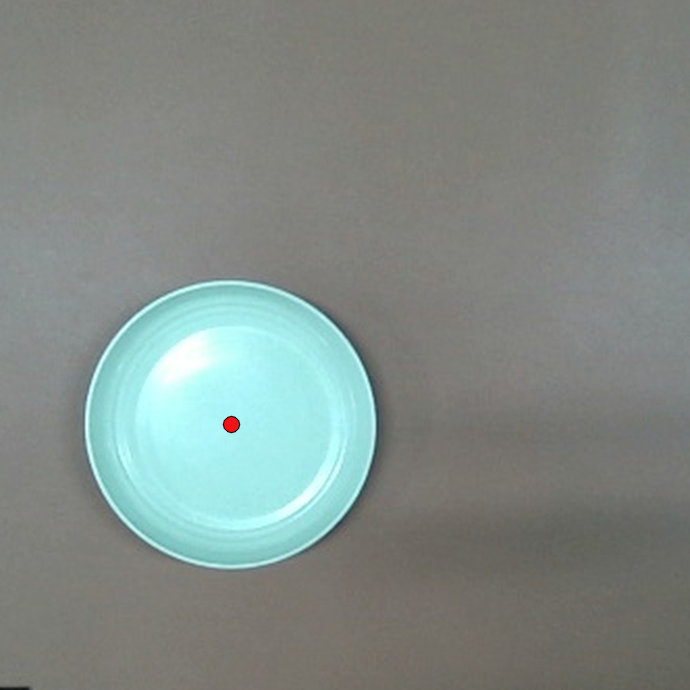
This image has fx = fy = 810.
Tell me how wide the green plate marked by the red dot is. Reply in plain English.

To fit around the green plate marked by the red dot, the fingers should spread 201 mm.

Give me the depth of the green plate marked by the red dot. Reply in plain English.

From the lens, the green plate marked by the red dot is about 575 mm away.

